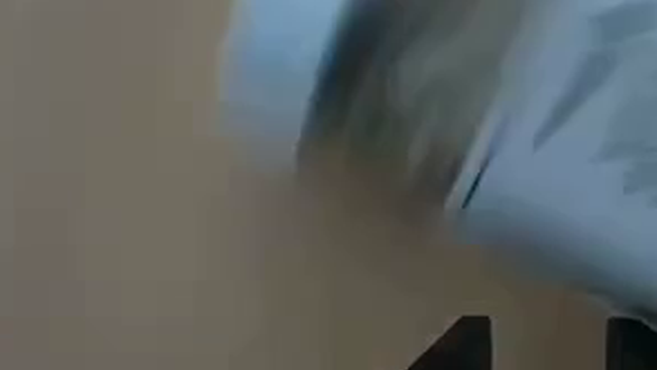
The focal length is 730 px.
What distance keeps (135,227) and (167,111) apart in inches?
1.64

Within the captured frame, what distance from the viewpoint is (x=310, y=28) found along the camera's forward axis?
131 millimetres

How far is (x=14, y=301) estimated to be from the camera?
26.9 centimetres

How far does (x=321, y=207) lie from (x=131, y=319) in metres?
0.07

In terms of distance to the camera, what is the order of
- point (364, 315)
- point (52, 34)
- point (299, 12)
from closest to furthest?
1. point (299, 12)
2. point (364, 315)
3. point (52, 34)

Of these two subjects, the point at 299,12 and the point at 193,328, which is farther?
the point at 193,328

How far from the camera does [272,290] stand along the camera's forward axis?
0.26 meters

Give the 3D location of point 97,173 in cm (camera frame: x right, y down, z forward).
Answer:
(-7.6, -0.3, 27.0)

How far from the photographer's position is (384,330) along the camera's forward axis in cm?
25.1

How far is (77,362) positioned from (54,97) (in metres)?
0.09

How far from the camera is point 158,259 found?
0.26 meters

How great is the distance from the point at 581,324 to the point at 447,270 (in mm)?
51

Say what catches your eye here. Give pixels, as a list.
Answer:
- white-lidded clear spice jar [635, 162]

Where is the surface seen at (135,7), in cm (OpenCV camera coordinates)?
(-6.5, -6.1, 27.5)

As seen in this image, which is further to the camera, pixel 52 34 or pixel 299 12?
pixel 52 34

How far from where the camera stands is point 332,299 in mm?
255

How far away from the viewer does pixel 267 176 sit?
0.26 metres

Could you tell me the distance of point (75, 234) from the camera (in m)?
0.27
